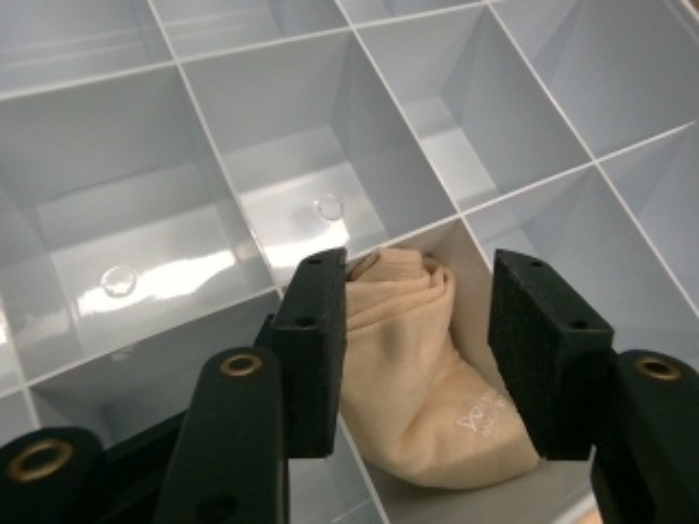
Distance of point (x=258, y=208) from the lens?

195 mm

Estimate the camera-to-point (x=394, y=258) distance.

140 mm

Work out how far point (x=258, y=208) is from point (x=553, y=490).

144 mm

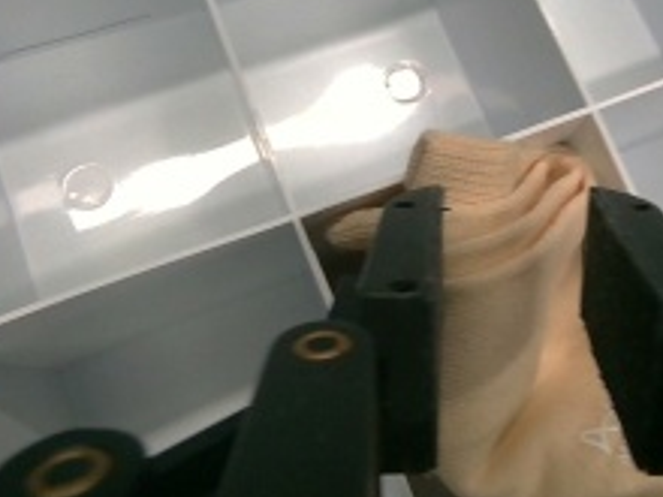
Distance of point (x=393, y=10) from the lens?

184 mm

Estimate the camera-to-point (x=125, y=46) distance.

180 mm

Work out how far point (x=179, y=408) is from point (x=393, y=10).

119 mm

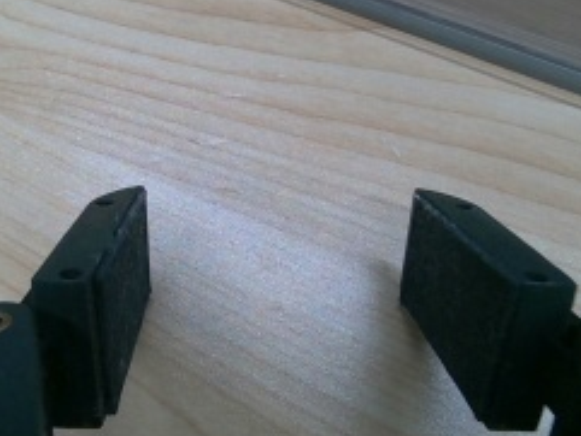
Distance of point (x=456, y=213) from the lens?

83 mm

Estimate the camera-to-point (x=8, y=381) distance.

51 mm

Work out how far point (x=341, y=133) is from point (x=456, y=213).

52 mm

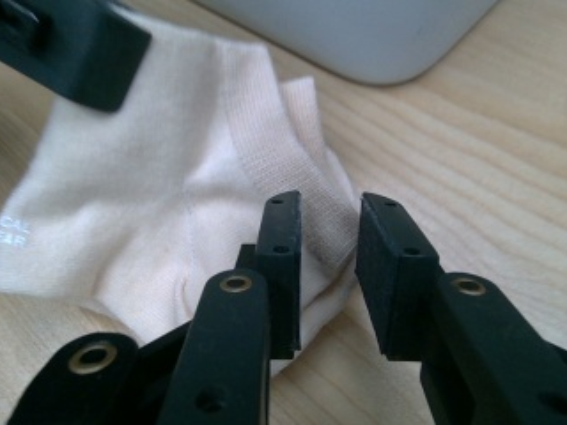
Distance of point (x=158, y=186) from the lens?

98 mm

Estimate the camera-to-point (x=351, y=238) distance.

98 mm

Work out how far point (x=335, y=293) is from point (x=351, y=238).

15 mm

